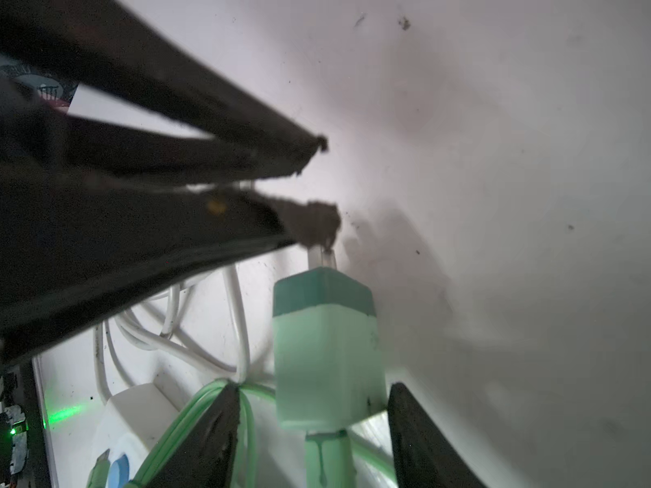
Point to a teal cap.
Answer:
[327,351]

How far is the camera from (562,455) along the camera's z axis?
0.09 metres

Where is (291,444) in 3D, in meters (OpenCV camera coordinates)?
(-0.017, 0.093, 0.136)

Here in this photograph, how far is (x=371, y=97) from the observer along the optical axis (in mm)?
126

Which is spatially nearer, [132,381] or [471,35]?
[471,35]

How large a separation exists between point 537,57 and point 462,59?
0.079ft

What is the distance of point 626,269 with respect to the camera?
0.08 m

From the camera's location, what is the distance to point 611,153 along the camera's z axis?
8.7 centimetres

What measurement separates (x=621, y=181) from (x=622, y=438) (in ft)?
0.23

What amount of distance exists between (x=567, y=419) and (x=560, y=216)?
0.196 feet

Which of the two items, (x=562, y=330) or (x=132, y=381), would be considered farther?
(x=132, y=381)

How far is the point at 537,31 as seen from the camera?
0.10 meters

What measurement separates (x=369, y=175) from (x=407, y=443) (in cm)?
9.3

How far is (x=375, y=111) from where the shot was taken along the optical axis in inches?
4.90

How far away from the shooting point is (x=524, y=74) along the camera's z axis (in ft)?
0.32

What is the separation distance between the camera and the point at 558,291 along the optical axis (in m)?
0.09

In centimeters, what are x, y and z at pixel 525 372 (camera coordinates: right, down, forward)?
(6.6, 4.0, 9.5)

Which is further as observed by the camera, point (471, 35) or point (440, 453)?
point (471, 35)
